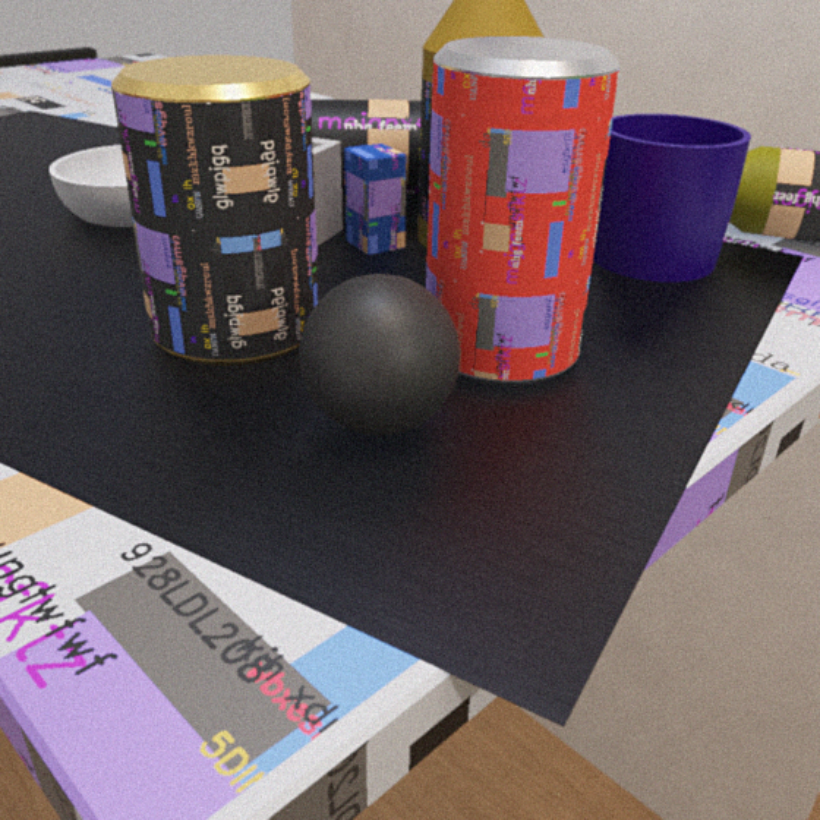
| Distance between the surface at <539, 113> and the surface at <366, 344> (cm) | 9.7 |
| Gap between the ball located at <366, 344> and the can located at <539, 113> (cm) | 1.6 |
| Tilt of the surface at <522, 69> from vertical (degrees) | 43 |
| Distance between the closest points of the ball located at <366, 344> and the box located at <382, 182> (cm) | 14.3 |
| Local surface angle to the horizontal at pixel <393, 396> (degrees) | 89 |
